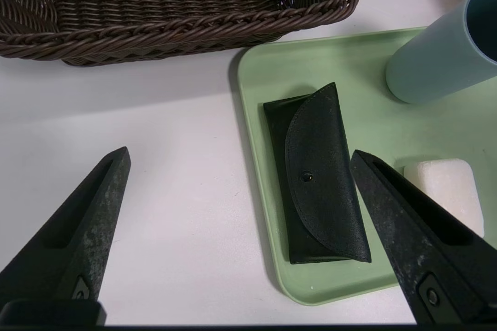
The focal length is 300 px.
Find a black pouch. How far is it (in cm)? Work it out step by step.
Pixel: (326, 232)
Edges: (297, 97), (330, 260)
Size in pixels = √((330 − 297)² + (260 − 97)²) = 166 px
Real size ≈ 16.1 cm
Distance from the camera = focal length × real size / size in pixels = 300 × 16.1 / 166 = 29.1 cm
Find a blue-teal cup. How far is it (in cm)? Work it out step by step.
Pixel: (457, 55)
Edges: (440, 18), (467, 87)
Size in pixels = √((467 − 440)² + (87 − 18)²) = 74 px
Real size ≈ 6.6 cm
Distance from the camera = focal length × real size / size in pixels = 300 × 6.6 / 74 = 26.8 cm
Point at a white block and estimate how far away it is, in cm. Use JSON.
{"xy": [443, 178], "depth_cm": 29.6}
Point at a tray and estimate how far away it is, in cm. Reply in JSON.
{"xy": [457, 127], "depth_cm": 33.8}
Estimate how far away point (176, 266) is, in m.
0.284
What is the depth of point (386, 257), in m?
0.305
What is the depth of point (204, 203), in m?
0.295
